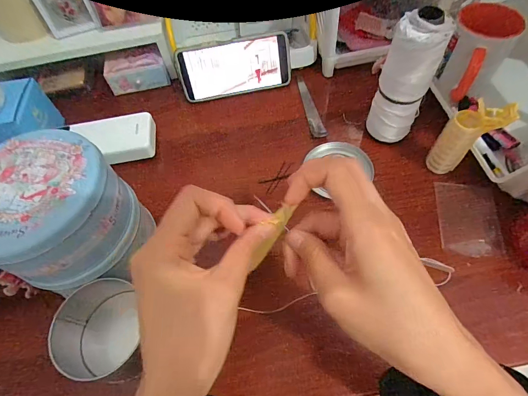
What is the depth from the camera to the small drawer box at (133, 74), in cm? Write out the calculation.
Opposite edges: (104, 79), (166, 67)
Real span across the line of sight: about 10.1 cm
Span in pixels = sqrt((166 - 104)^2 + (79 - 67)^2) = 63 px
Focal length: about 320 px
Depth = focal length * real span / span in pixels = 320 * 10.1 / 63 = 51.3 cm
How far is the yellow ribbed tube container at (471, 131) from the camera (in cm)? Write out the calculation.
Opposite edges: (429, 170), (514, 103)
Real span across the line of sight: about 12.6 cm
Span in pixels = sqrt((514 - 429)^2 + (170 - 103)^2) = 108 px
Depth = focal length * real span / span in pixels = 320 * 12.6 / 108 = 37.3 cm
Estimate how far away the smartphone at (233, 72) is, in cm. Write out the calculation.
Opposite edges: (179, 77), (290, 58)
Real span across the line of sight: about 17.1 cm
Span in pixels = sqrt((290 - 179)^2 + (77 - 58)^2) = 113 px
Depth = focal length * real span / span in pixels = 320 * 17.1 / 113 = 48.4 cm
